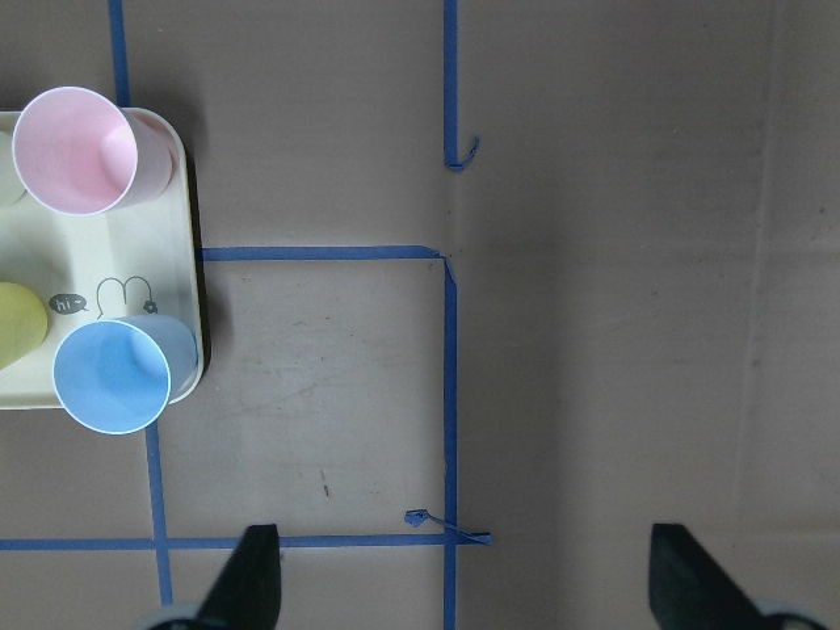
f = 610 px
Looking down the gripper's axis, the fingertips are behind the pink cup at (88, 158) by 29.3 centimetres.
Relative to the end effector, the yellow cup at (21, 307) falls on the left.
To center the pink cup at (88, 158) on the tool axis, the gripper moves 25.6 centimetres left and 14.0 centimetres up.
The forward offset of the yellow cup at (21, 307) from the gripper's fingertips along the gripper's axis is 28.2 centimetres.
